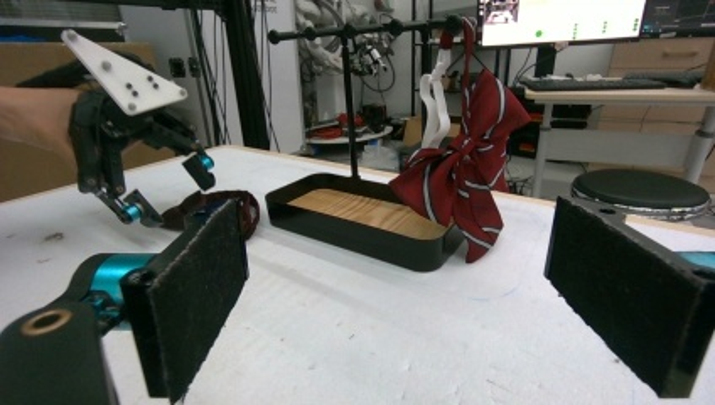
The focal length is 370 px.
(1) Estimate how far from the lens the black T-shaped rack at (x=349, y=93) is. [m] Roughly is fine.
Solution: 0.39
(2) Who is nearer to the camera, the surface at (x=407, y=291) or the surface at (x=164, y=59)?
Solution: surface at (x=407, y=291)
(3) i need the depth for the surface at (x=591, y=66)
[m] Roughly is fine.
Solution: 2.45
(4) Need depth of the surface at (x=408, y=274) from the camera. [m] Roughly is fine.
Solution: 0.30
(5) quick check: the surface at (x=201, y=176) or the surface at (x=292, y=80) closer to cam?
Solution: surface at (x=201, y=176)
